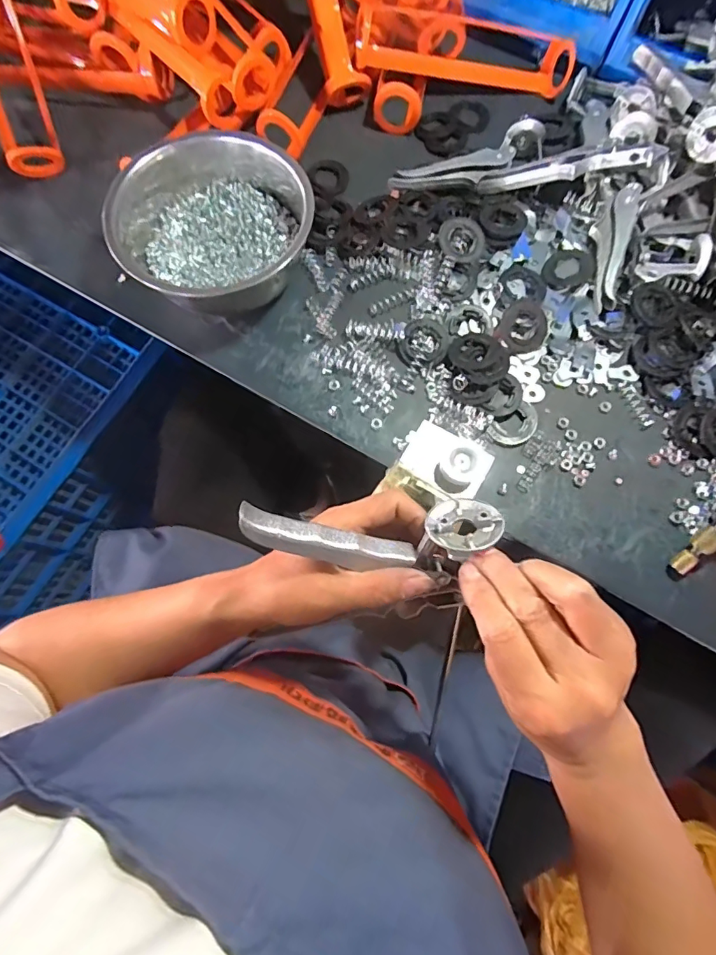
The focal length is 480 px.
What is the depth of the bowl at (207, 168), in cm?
46.5
